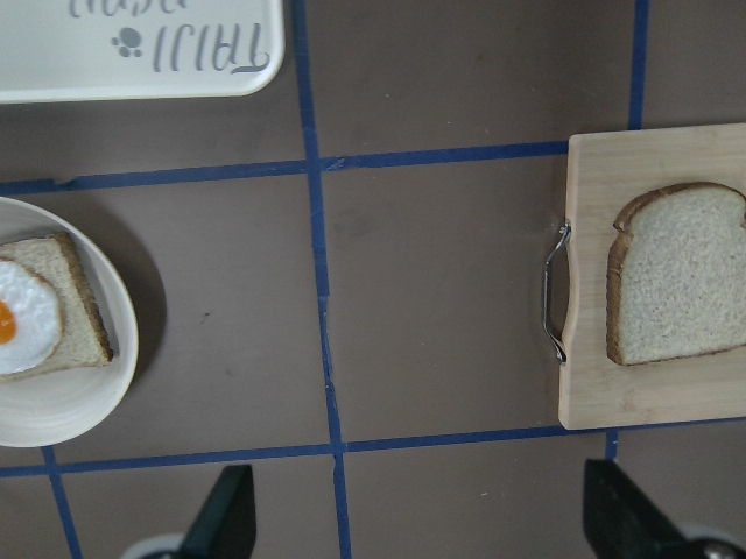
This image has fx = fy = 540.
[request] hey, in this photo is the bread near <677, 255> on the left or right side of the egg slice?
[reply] right
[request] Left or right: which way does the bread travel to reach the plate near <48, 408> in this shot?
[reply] left
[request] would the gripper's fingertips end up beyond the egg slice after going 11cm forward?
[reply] no
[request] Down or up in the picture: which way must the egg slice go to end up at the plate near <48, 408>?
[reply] down
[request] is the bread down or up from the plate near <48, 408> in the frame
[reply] up
